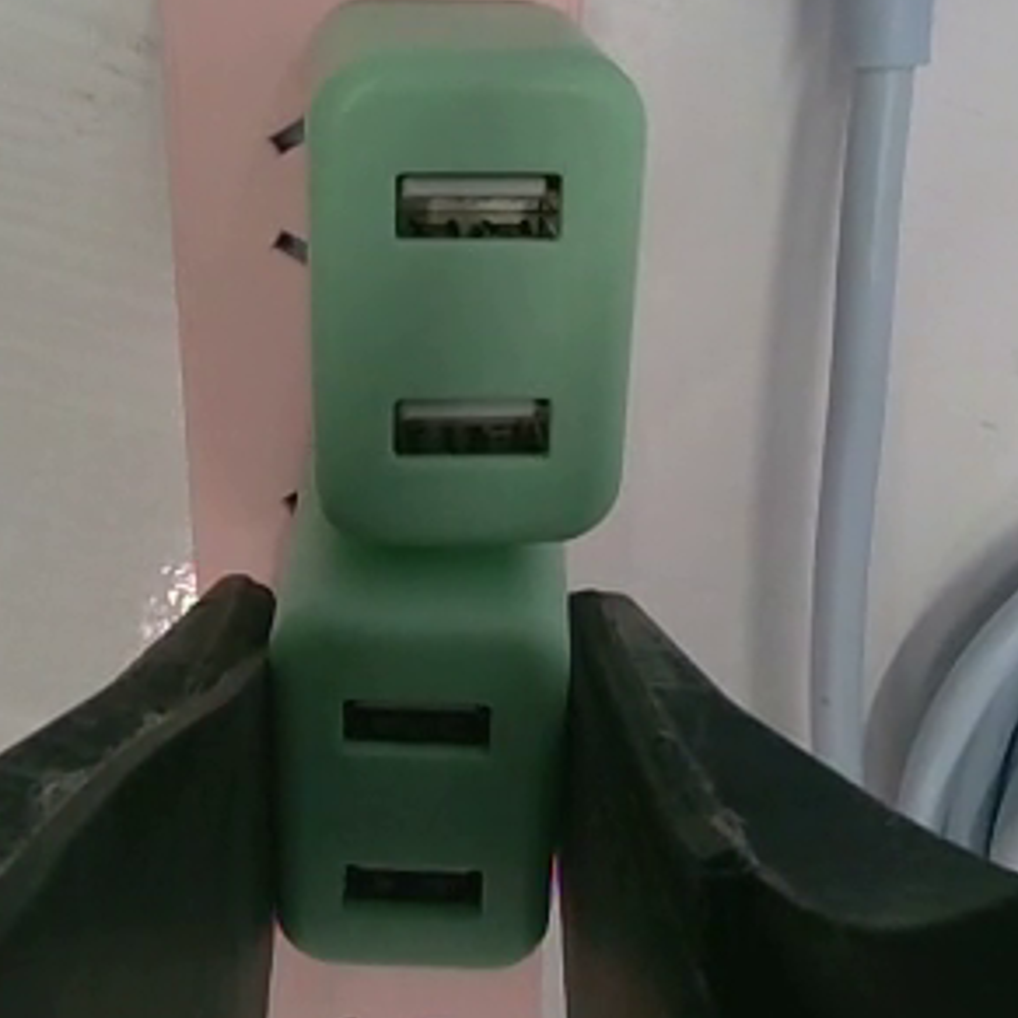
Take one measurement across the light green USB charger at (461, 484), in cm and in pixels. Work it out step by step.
True size: about 2.5 cm
Opposite edges: (315, 474), (615, 495)
Size in the image = sqrt((615 - 315)^2 + (495 - 474)^2) = 301 px
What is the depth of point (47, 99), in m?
0.17
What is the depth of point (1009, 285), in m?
0.19
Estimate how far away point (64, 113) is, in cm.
16.9
